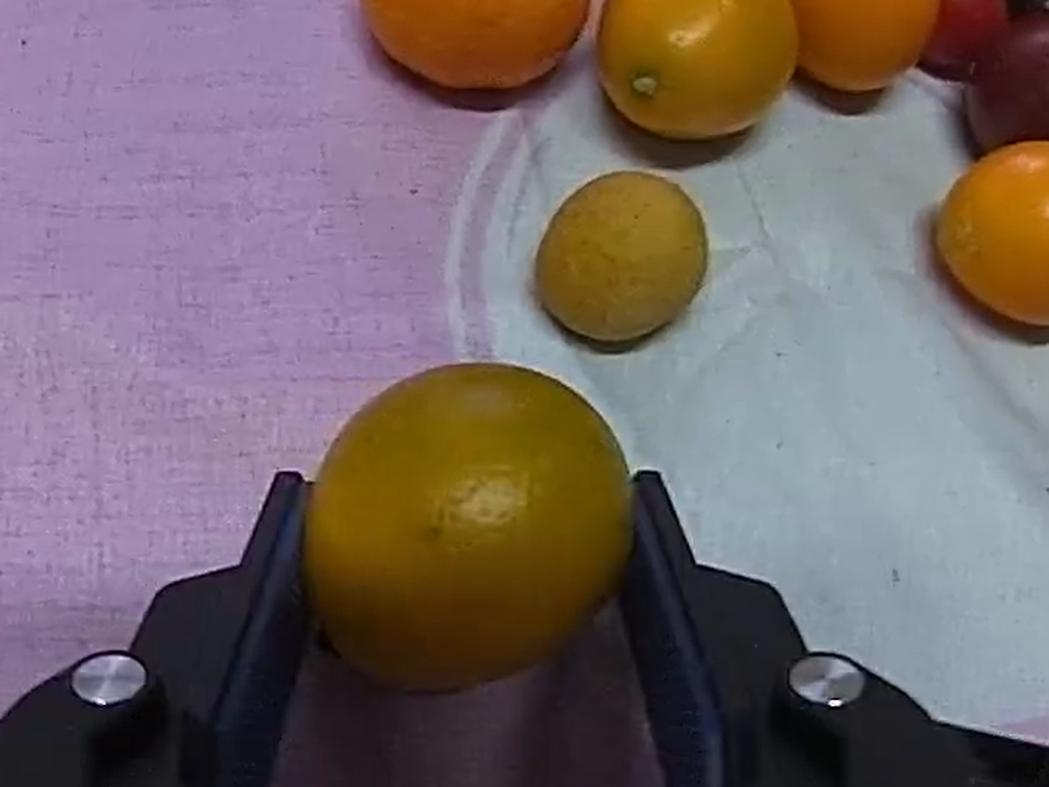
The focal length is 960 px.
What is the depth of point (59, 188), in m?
0.155
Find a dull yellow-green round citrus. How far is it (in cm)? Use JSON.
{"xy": [467, 526], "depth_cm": 9.6}
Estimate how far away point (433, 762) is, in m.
0.112
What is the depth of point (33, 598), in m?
0.116
